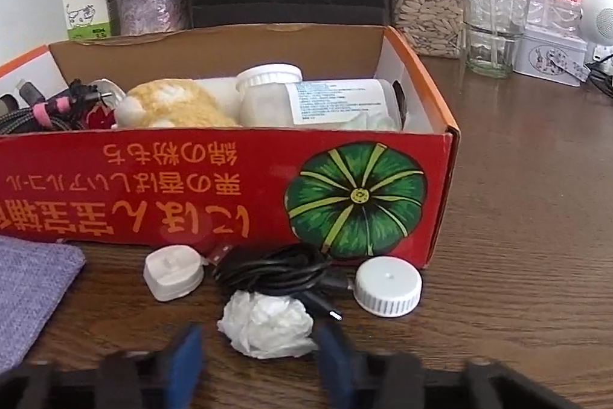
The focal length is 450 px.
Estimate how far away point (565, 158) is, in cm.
29.4
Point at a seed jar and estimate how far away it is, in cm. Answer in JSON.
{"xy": [426, 10], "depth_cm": 49.4}
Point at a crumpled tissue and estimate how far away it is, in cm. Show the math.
Position in the image: (267, 324)
Edges: (263, 359), (271, 296)
Apparent size = sqrt((271 - 263)^2 + (359 - 296)^2) = 64 px
Real size ≈ 2.4 cm
Distance = focal length * real size / apparent size = 450 * 2.4 / 64 = 16.9 cm
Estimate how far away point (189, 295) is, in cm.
19.8
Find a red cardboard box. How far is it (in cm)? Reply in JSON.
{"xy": [139, 188], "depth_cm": 19.3}
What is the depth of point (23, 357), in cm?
16.9
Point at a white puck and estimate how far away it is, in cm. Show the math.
Position in the image: (174, 273)
Edges: (147, 285), (203, 256)
Apparent size = sqrt((203 - 147)^2 + (285 - 256)^2) = 63 px
Real size ≈ 2.8 cm
Distance = focal length * real size / apparent size = 450 * 2.8 / 63 = 20.0 cm
